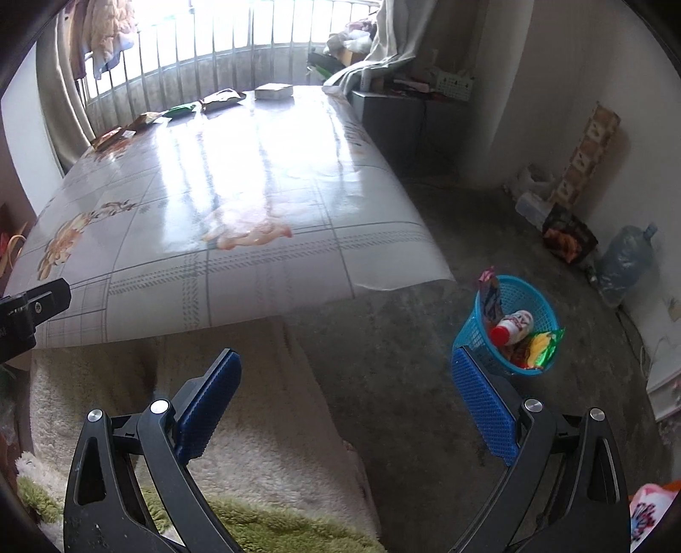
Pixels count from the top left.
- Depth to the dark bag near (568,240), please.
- ~87.2 cm
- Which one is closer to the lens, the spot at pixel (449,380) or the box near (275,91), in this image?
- The box near (275,91)
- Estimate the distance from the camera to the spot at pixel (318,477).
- ~17.7 cm
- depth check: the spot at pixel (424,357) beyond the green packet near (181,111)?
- Yes
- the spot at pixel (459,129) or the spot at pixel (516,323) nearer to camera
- The spot at pixel (516,323)
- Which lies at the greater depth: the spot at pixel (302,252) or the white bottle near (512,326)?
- The white bottle near (512,326)
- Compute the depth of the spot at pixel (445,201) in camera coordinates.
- ~108.6 cm
